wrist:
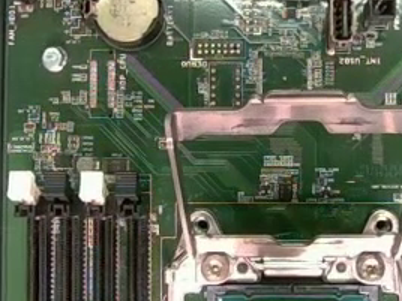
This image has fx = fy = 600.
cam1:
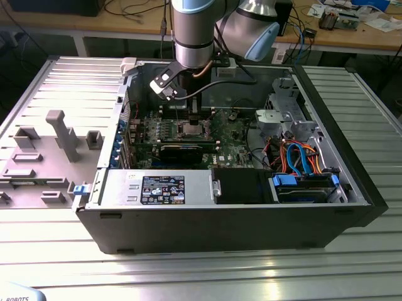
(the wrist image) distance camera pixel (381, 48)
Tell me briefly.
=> The scene depth at pixel (381, 48) is 0.181 m.
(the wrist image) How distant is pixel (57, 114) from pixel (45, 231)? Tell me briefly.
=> distance from pixel (45, 231) to pixel (57, 114) is roughly 0.037 m
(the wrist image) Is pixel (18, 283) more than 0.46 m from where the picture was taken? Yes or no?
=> No
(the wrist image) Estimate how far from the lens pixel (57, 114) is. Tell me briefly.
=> Pixel (57, 114) lies at roughly 0.191 m from the camera.
